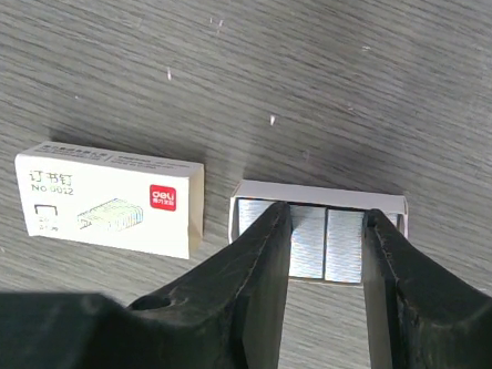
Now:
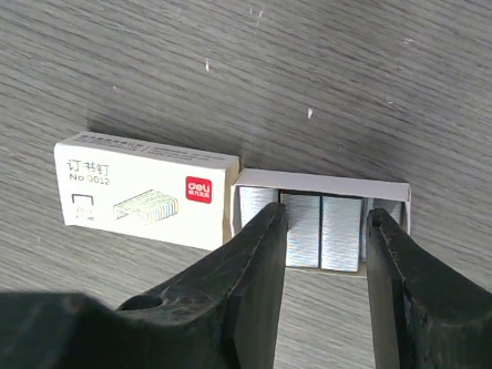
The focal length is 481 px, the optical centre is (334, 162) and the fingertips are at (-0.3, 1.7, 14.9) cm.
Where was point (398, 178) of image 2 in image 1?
[364, 183]
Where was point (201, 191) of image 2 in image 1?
[165, 199]
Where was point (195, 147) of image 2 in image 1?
[159, 155]
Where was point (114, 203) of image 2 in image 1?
[78, 213]
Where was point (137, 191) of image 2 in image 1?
[102, 200]
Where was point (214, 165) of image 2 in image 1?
[178, 173]
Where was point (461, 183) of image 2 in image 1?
[422, 185]
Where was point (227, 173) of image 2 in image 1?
[191, 181]
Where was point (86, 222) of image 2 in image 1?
[51, 232]
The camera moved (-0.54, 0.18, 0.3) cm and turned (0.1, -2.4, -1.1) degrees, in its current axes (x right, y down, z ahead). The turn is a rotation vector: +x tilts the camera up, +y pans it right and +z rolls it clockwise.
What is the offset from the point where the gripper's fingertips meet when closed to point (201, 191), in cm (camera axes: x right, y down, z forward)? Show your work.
In image 1: (165, 199)
Lens distortion: small
Without the rotation = (165, 199) rotated by (-0.1, 2.4, 1.1) degrees = (187, 196)
Disparity in x = 187 - 201 = -14 px
Pixels from centre = 187 - 334 = -147 px
Depth = (focal length × move right - pixels from centre × move ahead) / disparity = (481 × (-0.54) - (-147) × 0.3) / (-14) = (-259.74 - (-44.1)) / (-14) = -215.64 / (-14) = 15.4 cm
Right of the camera = (x - centre x) × depth / focal length = (201 - 334) × 15.4 / 481 = -4.3 cm
Down from the camera = (y - centre y) × depth / focal length = (191 - 162) × 15.4 / 481 = 0.9 cm
From the fingertips = (right, down, depth) - fingertips = (-4.3, 0.9, 15.4) - (-0.3, 1.7, 14.9) = (-4.0, -0.8, 0.5) cm
Between the fingers? maybe
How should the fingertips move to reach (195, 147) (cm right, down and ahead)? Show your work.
In image 1: (159, 155)
Lens distortion: small, but there's too little parallax to triangulate reliably
Depth by eye ≈ 16.0 cm
Right of the camera = (x - centre x) × depth / focal length = (195 - 334) × 16.0 / 481 = -4.6 cm
Down from the camera = (y - centre y) × depth / focal length = (147 - 162) × 16.0 / 481 = -0.5 cm
From the fingertips = (right, down, depth) - fingertips = (-4.6, -0.5, 16.0) - (-0.3, 1.7, 14.9) = (-4.3, -2.2, 1.1) cm
Between the fingers? no
